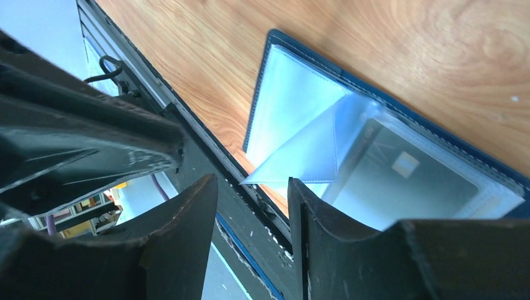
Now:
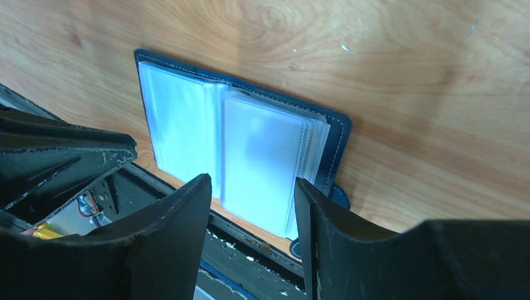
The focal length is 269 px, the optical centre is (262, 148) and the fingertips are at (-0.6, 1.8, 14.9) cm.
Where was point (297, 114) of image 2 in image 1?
[476, 170]
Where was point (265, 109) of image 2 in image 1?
[430, 150]
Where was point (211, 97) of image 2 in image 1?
[352, 110]
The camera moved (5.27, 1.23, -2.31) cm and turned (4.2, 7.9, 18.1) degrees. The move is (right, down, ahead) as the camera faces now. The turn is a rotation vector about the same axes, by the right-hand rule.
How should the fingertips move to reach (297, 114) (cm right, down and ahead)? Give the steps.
In image 1: (476, 170)
Lens distortion: small
Corrected for the turn = (476, 170) rotated by (-4.2, -7.9, -18.1) degrees = (421, 131)
Disparity in x = 421 - 297 = 124 px
Pixels from centre = 421 - 262 = 159 px
Depth = (focal length * move right - pixels from centre * move ahead) / disparity = (269 * 5.27 - 159 * (-2.31)) / 124 = (1417.63 - (-367.29)) / 124 = 1784.92 / 124 = 14.4 cm
Right of the camera = (x - centre x) * depth / focal length = (297 - 262) * 14.4 / 269 = 1.9 cm
Down from the camera = (y - centre y) * depth / focal length = (114 - 148) * 14.4 / 269 = -1.8 cm
Offset = (right, down, depth) - fingertips = (1.9, -1.8, 14.4) - (-0.6, 1.8, 14.9) = (2.5, -3.6, -0.5) cm
Between the fingers? no
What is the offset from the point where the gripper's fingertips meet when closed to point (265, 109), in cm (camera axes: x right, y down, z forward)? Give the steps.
In image 1: (430, 150)
Lens distortion: small
Corrected for the turn = (430, 150) rotated by (-4.2, -7.9, -18.1) degrees = (378, 126)
Disparity in x = 378 - 265 = 113 px
Pixels from centre = 378 - 262 = 116 px
Depth = (focal length * move right - pixels from centre * move ahead) / disparity = (269 * 5.27 - 116 * (-2.31)) / 113 = (1417.63 - (-267.96)) / 113 = 1685.59 / 113 = 14.9 cm
Right of the camera = (x - centre x) * depth / focal length = (265 - 262) * 14.9 / 269 = 0.2 cm
Down from the camera = (y - centre y) * depth / focal length = (109 - 148) * 14.9 / 269 = -2.2 cm
Offset = (right, down, depth) - fingertips = (0.2, -2.2, 14.9) - (-0.6, 1.8, 14.9) = (0.8, -4.0, 0.0) cm
Between the fingers? no
